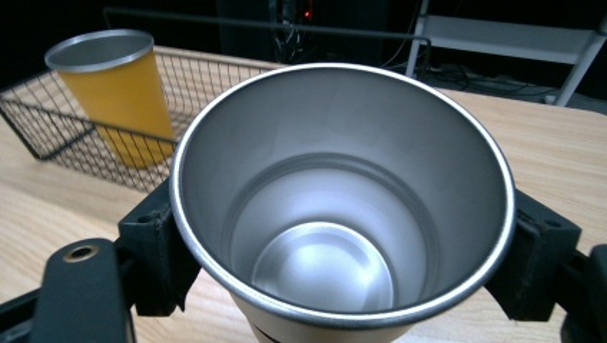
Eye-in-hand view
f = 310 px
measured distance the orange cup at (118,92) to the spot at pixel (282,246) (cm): 22.0
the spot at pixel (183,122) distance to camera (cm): 38.5
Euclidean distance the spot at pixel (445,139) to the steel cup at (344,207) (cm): 4.8
